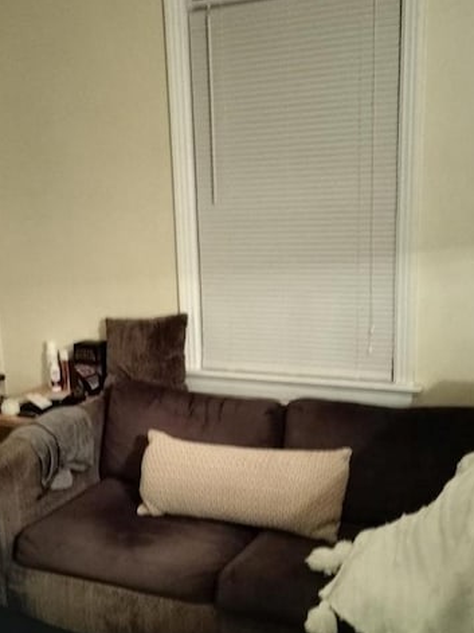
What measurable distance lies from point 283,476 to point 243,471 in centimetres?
14

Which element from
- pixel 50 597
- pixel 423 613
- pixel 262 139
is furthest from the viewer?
pixel 262 139

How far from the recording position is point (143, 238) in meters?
3.28

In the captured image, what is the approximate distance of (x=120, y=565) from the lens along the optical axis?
2453 mm

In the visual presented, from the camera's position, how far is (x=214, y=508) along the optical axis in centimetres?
265

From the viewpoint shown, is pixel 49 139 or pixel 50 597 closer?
pixel 50 597

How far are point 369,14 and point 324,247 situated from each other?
0.77 meters

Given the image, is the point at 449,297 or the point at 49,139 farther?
the point at 49,139

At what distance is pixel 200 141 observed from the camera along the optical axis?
315 cm

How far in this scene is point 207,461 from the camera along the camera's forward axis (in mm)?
2713

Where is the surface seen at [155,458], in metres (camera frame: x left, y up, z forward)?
(0.28, -0.49, 2.79)

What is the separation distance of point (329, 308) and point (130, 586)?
48.3 inches

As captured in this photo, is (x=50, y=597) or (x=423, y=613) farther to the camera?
(x=50, y=597)

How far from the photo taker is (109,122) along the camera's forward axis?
128 inches

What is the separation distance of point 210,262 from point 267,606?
4.68 feet

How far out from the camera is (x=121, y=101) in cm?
323

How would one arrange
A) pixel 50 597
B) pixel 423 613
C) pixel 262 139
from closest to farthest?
1. pixel 423 613
2. pixel 50 597
3. pixel 262 139

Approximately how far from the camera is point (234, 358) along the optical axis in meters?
3.22

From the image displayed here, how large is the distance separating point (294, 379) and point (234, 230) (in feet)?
1.99

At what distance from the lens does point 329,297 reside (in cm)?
301

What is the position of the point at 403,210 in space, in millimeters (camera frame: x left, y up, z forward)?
(-555, 350, 2832)

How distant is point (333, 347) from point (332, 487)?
0.62 m

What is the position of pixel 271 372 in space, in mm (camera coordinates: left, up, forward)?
(-133, -219, 3151)
